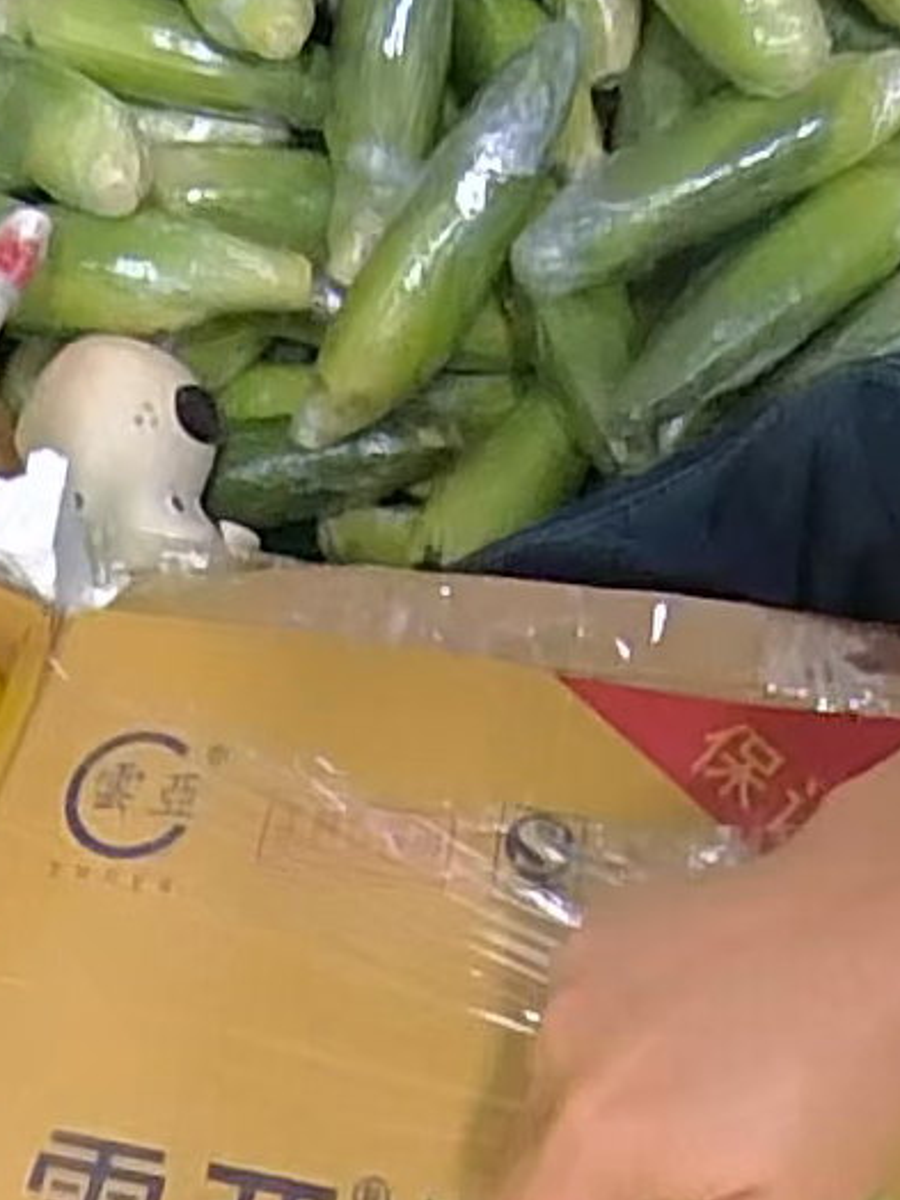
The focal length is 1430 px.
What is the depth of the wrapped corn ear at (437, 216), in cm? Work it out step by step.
Edge pixels: (570, 24), (312, 446)
Actual span ~ 27.2 cm
Apparent span = sqrt((570 - 312)**2 + (446 - 24)**2) = 495 px
Depth = focal length * actual span / apparent span = 1430 * 27.2 / 495 = 78.6 cm
